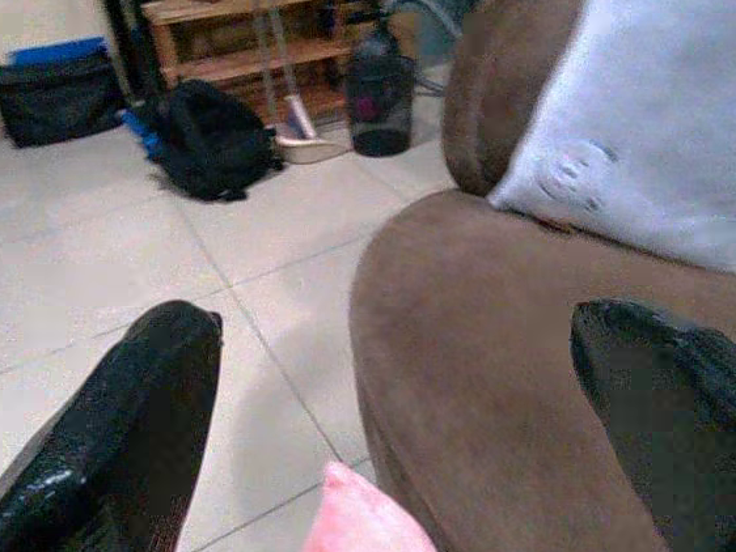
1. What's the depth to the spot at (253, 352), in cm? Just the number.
101.4
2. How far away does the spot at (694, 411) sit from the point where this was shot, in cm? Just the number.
6.9
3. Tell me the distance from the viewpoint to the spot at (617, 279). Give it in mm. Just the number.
516
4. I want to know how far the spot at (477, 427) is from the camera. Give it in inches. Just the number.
16.3
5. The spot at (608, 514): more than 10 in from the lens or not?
yep
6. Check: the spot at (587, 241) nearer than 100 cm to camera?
yep
